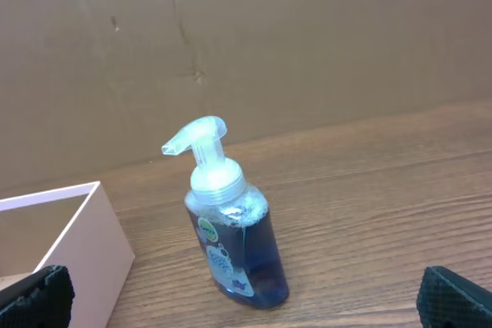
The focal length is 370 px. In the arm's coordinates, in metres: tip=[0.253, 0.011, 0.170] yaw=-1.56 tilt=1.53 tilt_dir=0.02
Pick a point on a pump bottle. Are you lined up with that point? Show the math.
Pump bottle: pixel (232, 235)
Where the gripper would land if lowered straight down: below the picture
Error right in the picture ≈ -0.029 m
Error up in the picture ≈ 0.146 m
Picture right, in the arm's axes = (cos(yaw), sin(yaw)) = (cos(-1.56), sin(-1.56)) = (0.011, -1.000)
Picture up, in the arm's axes = (-sin(yaw), cos(yaw)) = (1.000, 0.011)
Move = error right * picture right + error up * picture up = -0.029 * (0.011, -1.000) + 0.146 * (1.000, 0.011) = (0.146, 0.031) m
Goal = tip + move = (0.253, 0.011) + (0.146, 0.031) = (0.399, 0.042) m
Length of the move = sqrt(0.146^2 + 0.031^2) = 0.149 m
Lined up (within 0.02 m)? 0.149 >= 0.02, so no
